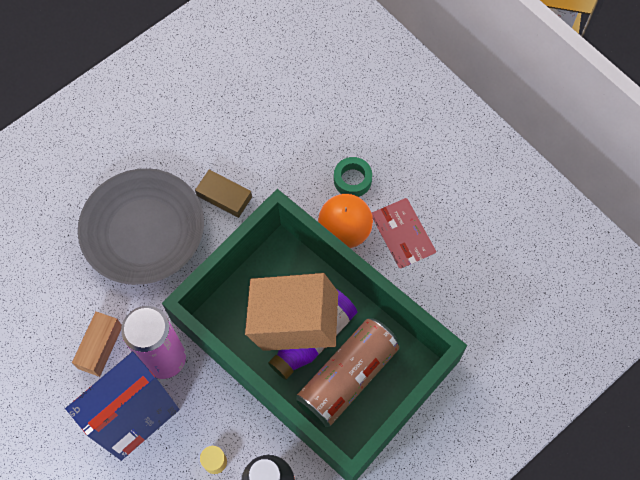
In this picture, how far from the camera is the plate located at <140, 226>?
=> About 1209 millimetres from the camera.
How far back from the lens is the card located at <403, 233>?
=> 1203 millimetres or so.
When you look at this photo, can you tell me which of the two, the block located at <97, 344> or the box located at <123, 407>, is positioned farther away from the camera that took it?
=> The block is the farther one.
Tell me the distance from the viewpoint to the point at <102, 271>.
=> It's roughly 1166 millimetres from the lens.
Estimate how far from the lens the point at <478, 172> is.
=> Roughly 1235 millimetres from the viewpoint.
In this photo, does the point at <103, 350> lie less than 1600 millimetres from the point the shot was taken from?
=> Yep
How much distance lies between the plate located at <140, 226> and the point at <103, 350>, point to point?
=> roughly 177 millimetres
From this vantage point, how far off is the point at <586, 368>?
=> Around 1134 millimetres.
